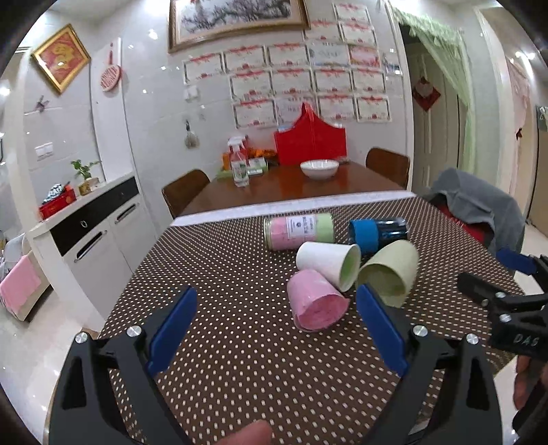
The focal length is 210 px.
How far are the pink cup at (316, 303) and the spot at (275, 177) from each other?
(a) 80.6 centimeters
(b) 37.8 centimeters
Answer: a
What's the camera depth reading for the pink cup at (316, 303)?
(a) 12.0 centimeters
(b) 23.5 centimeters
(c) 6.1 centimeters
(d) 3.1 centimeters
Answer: b
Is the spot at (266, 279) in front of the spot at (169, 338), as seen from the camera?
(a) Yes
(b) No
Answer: b
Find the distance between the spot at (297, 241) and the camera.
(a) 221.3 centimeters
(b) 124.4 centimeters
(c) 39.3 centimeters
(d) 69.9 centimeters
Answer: c
